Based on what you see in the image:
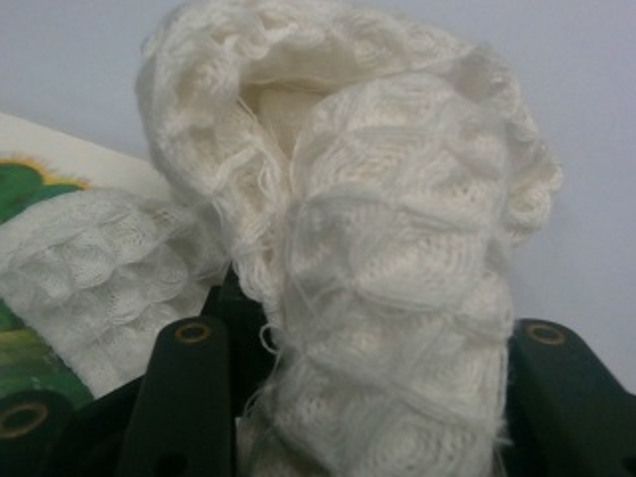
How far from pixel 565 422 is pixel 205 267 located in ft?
0.235

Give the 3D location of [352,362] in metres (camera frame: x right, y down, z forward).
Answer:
(0.005, 0.017, 0.061)

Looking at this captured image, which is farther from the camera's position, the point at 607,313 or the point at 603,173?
the point at 603,173

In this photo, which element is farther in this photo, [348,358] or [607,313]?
[607,313]

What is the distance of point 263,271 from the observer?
0.254 feet

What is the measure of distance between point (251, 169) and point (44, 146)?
0.084 m

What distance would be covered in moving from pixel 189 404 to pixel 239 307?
24mm

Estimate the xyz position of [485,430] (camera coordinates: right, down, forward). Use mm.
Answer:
(23, 26, 59)

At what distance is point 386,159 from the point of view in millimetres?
68

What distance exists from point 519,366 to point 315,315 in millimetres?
32

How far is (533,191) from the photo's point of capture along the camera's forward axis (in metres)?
0.090

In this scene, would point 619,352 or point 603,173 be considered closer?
point 619,352

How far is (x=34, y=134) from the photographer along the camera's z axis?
0.417 feet

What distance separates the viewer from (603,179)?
0.479 ft

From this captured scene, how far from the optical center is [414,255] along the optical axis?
0.205ft

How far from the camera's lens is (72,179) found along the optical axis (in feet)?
0.400

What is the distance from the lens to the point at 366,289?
6.1 centimetres

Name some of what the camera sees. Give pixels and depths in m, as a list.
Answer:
- knitted cloth (380, 199): 0.065 m
